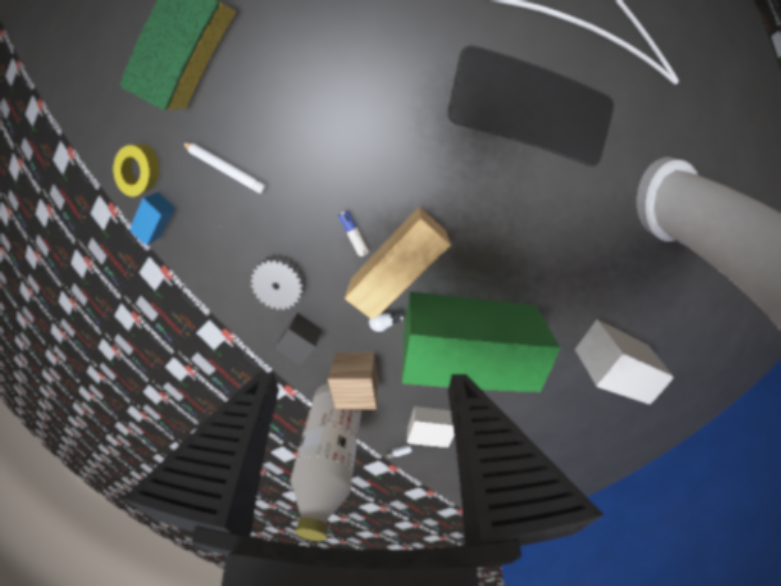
the battery at x=353, y=232 left or right of hand = left
fingers to the battery at x=353, y=232 forward along the gripper's pointing direction (cm) = 20
the cube at x=354, y=380 lateral offset from jaws (cm; count right as positive) = -3
the block at x=476, y=342 distance (gripper tips) (cm) = 18
left or right from the gripper to the pen at x=226, y=167 = left
